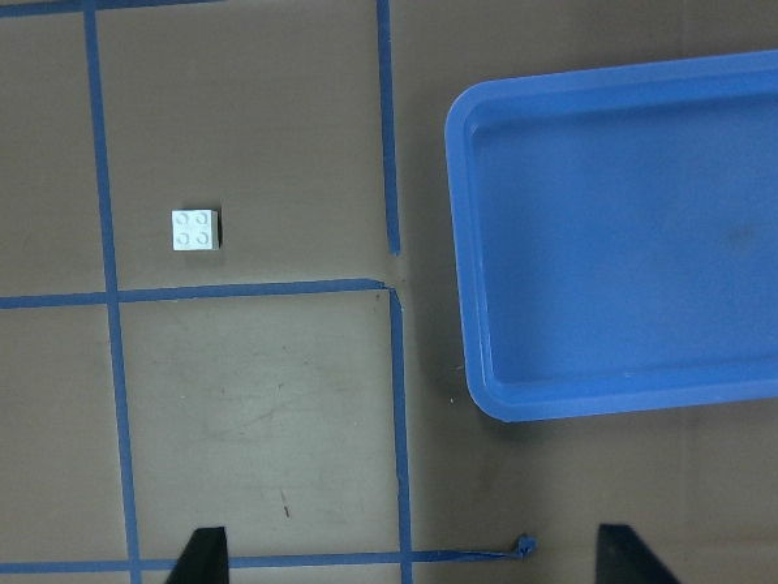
**If something struck the tray seen at (x=618, y=189) on its right as seen in the photo, would the tray seen at (x=618, y=189) move toward the middle or the edge of the frame?**
the middle

**Nudging the block seen at (x=196, y=228) so it sits nearer the image's vertical centre line means moving it which way, right or left?**
right

